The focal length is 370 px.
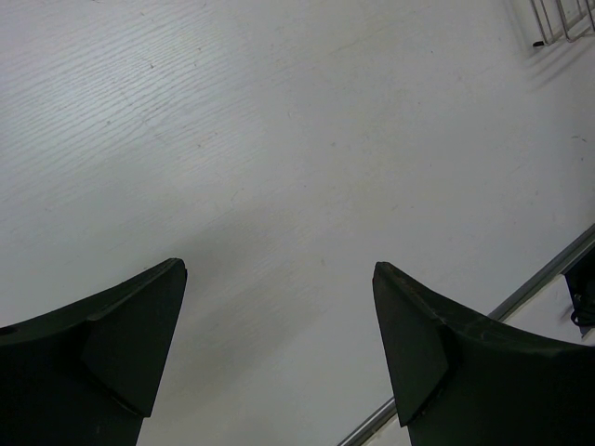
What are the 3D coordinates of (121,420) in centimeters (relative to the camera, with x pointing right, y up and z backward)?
(-4.6, -5.2, -9.7)

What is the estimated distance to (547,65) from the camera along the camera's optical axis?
465 millimetres

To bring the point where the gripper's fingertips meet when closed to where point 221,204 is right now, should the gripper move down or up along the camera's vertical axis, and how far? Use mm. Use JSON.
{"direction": "up", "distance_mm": 37}

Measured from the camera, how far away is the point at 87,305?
9.4 cm

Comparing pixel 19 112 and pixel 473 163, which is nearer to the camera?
pixel 19 112

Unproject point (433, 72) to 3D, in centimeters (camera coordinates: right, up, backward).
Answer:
(15.9, 17.1, -40.2)

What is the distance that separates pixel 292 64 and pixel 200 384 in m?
0.316

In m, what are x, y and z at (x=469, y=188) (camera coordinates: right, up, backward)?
(0.217, 0.047, -0.442)

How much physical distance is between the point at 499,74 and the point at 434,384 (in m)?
0.471

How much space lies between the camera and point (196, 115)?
316mm

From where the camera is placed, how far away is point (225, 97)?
0.323 meters

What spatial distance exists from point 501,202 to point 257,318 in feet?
1.128

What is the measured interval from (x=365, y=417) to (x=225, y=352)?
200 millimetres

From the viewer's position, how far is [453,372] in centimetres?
7.4

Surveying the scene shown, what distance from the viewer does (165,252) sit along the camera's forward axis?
32.1 centimetres

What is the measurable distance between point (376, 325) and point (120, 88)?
1.142ft

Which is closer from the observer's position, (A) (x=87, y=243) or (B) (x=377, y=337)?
(A) (x=87, y=243)

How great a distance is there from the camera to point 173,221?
0.320m

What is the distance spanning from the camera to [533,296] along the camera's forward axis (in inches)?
19.92

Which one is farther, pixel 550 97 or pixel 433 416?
pixel 550 97

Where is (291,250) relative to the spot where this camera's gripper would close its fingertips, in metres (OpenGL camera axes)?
(0.006, -0.007, -0.216)

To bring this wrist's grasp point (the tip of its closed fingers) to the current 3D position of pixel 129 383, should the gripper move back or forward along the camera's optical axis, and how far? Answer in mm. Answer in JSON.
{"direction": "back", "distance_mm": 48}

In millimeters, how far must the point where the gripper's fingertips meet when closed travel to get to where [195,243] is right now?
197

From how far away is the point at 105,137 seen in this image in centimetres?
29.2

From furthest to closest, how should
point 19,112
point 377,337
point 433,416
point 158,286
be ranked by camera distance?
1. point 377,337
2. point 19,112
3. point 158,286
4. point 433,416

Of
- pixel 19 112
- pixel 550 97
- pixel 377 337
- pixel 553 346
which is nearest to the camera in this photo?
pixel 553 346

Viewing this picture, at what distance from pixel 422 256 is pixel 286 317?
17.8cm
